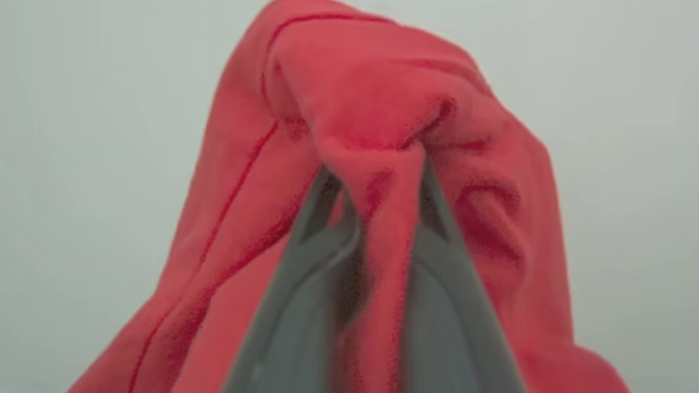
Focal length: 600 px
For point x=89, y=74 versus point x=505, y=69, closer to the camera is point x=505, y=69.
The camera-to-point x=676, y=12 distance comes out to 392 mm.
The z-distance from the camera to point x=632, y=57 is 413 mm.
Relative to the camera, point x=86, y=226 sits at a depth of 657 mm.
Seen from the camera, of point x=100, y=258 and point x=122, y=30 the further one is point x=100, y=258.
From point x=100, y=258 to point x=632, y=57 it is 565 mm.
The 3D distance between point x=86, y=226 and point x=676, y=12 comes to 595 mm.
